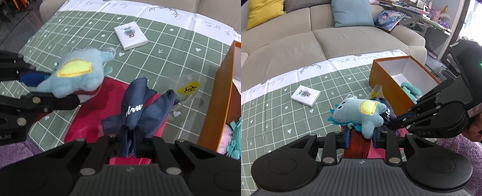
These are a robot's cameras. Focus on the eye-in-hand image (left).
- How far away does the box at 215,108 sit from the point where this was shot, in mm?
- Around 222 mm.
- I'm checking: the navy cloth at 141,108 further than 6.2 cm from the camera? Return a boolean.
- true
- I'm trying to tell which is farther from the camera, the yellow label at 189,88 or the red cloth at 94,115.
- The yellow label is the farther one.
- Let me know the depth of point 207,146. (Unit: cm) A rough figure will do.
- About 19 cm.
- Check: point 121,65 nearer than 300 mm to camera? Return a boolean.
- false
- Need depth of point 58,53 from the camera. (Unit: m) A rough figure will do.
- It's 0.44 m away.
